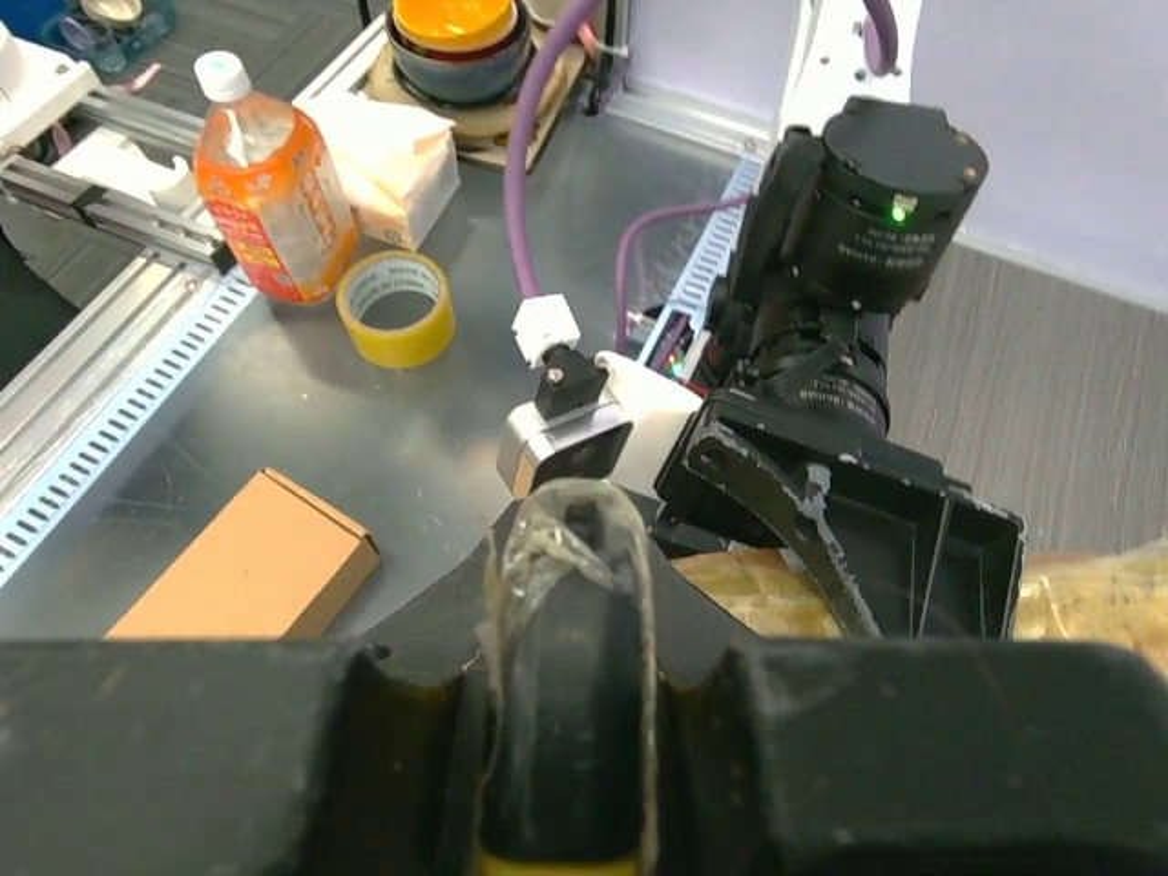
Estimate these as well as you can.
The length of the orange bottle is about 20 cm.
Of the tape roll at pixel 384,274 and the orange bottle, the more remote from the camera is the tape roll.
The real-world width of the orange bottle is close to 10 cm.
